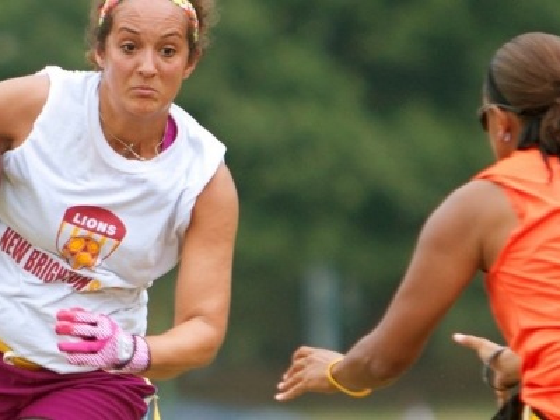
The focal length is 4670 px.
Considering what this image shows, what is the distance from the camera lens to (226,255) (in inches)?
480

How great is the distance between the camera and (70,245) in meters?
12.0

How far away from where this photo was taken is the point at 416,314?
38.9 feet

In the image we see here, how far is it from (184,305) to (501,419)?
0.94m

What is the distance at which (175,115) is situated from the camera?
12505mm

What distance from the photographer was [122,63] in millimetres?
12103

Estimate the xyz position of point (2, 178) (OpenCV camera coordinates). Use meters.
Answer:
(-0.72, -0.08, 12.12)

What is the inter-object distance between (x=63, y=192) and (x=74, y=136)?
0.62 ft

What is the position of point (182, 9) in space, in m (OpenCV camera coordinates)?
(-0.26, -0.53, 12.26)

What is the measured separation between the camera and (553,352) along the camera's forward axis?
11001 millimetres

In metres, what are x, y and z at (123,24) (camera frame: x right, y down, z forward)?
(-0.41, -0.48, 12.13)

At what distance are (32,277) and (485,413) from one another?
61.8 meters

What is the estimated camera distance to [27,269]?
1217cm

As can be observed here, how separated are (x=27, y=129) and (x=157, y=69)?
40cm

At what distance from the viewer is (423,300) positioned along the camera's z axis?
38.6 feet

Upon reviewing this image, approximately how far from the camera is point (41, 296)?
39.7ft

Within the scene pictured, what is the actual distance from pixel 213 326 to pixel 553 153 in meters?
1.13

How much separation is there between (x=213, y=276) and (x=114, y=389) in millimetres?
390
